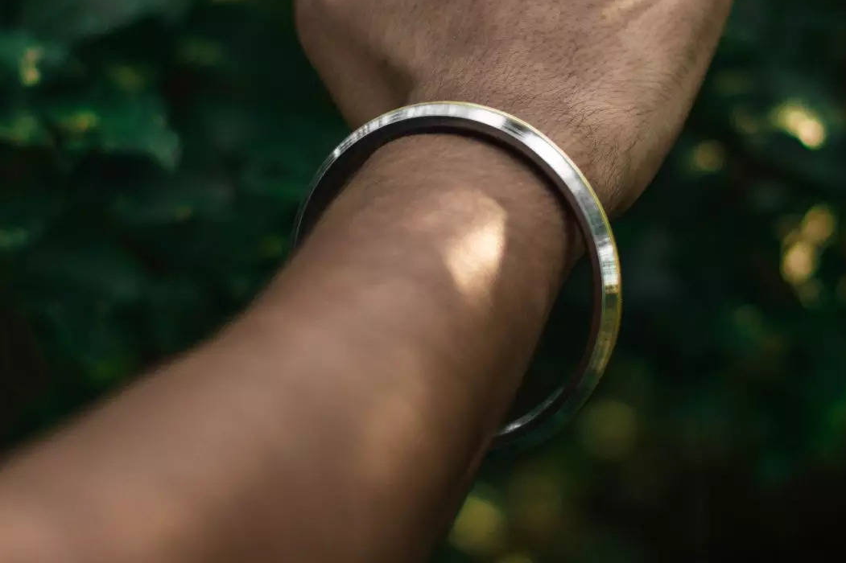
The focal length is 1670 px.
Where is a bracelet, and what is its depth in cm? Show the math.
Pixel: (569, 192)
Edges: (396, 112), (609, 356)
Size in the image = √((609 − 396)² + (356 − 112)²) = 324 px
True size ≈ 6.5 cm
Distance from the camera = focal length × true size / size in the image = 1670 × 6.5 / 324 = 33.5 cm
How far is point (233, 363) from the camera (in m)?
0.28
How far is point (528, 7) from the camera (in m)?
0.36
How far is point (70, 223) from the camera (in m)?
0.41
